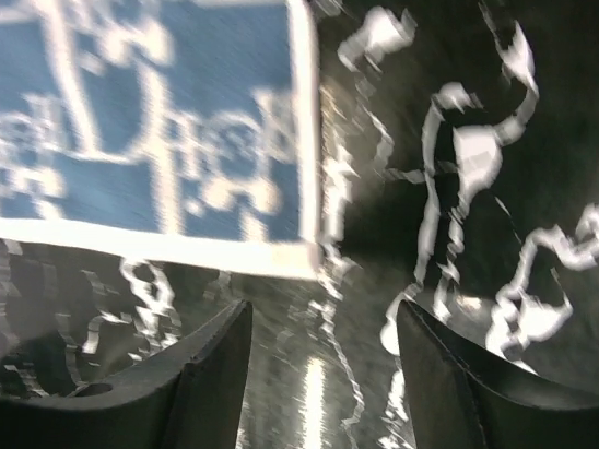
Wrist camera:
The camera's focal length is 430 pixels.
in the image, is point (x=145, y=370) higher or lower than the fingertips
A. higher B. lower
B. lower
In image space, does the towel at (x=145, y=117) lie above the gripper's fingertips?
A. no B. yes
B. yes
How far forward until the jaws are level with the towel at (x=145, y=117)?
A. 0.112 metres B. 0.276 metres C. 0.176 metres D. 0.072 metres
D. 0.072 metres
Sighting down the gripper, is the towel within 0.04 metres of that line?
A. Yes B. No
B. No
